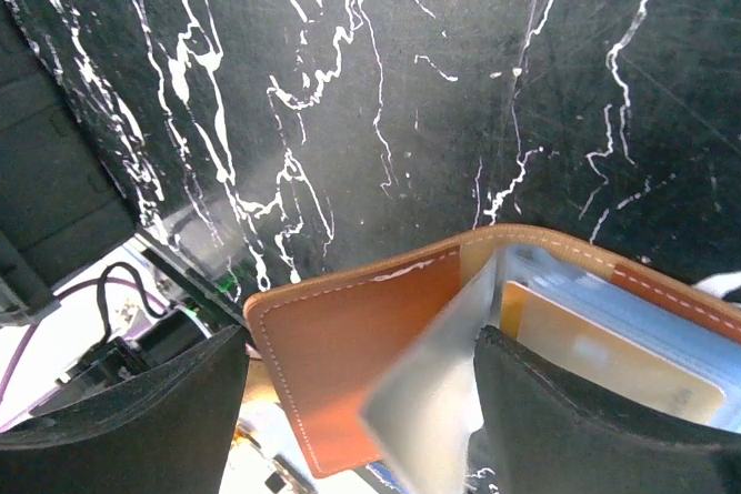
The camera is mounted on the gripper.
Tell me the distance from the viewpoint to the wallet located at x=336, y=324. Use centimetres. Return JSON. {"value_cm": 13.9}
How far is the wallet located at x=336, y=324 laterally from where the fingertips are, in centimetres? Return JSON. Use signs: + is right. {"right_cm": -0.7}
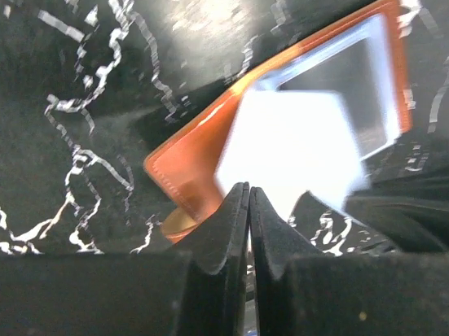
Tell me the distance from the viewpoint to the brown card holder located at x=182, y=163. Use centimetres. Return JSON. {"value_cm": 19.8}
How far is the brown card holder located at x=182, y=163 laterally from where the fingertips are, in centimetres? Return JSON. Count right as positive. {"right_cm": -3.8}
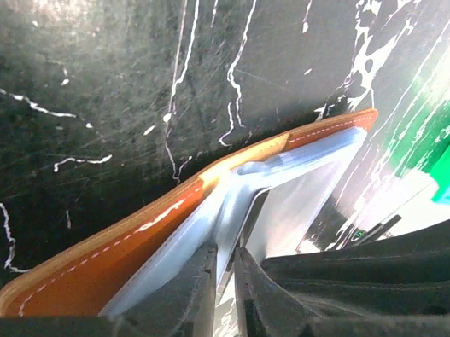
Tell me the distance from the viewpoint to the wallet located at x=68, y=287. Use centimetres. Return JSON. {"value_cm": 9.8}
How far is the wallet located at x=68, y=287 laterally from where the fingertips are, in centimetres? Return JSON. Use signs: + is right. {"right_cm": -4.0}
